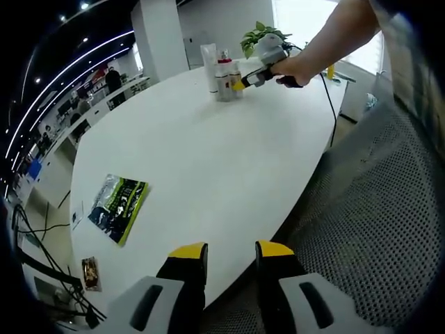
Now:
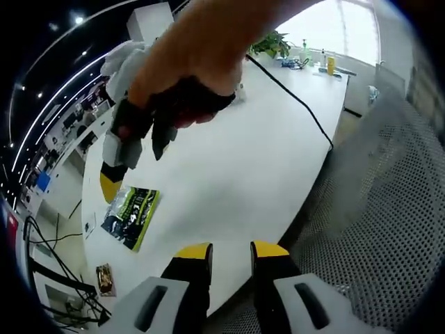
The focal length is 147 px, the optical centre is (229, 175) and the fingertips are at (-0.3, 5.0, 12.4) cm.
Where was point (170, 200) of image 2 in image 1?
[158, 193]
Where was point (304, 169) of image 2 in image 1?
[299, 168]
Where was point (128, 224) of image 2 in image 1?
[115, 216]
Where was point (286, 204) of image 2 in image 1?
[279, 201]
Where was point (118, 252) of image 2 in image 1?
[104, 245]
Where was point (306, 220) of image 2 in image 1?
[299, 217]
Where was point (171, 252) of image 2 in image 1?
[163, 250]
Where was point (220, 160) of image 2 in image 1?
[212, 156]
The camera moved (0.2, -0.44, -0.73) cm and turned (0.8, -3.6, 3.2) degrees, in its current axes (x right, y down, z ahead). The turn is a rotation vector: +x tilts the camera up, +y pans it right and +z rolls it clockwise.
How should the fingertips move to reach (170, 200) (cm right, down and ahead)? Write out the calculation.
In image 1: (158, 193)
Lens distortion: small
Without the rotation = (158, 193) rotated by (-0.8, 3.6, -3.2) degrees = (170, 198)
Parallax in y = 198 − 200 = -2 px, too small to triangulate
Depth by eye ≈ 22.8 cm
Right of the camera ≈ -9.9 cm
Down from the camera ≈ 4.1 cm
From the fingertips = (right, down, depth) − fingertips = (-9.9, 4.1, 22.8) − (-0.3, 5.0, 12.4) = (-9.6, -0.9, 10.4) cm
If I closed now, would that point be between the fingertips? no
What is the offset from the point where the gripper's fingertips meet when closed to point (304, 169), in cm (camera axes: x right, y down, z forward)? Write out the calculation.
In image 1: (299, 168)
Lens distortion: small
Without the rotation = (299, 168) rotated by (-0.8, 3.6, -3.2) degrees = (310, 166)
Parallax in x = 310 − 304 = 6 px, too small to triangulate
Depth by eye ≈ 21.2 cm
Right of the camera ≈ 11.9 cm
Down from the camera ≈ -1.0 cm
From the fingertips = (right, down, depth) − fingertips = (11.9, -1.0, 21.2) − (-0.3, 5.0, 12.4) = (12.2, -6.0, 8.8) cm
If I closed now, would that point be between the fingertips? no
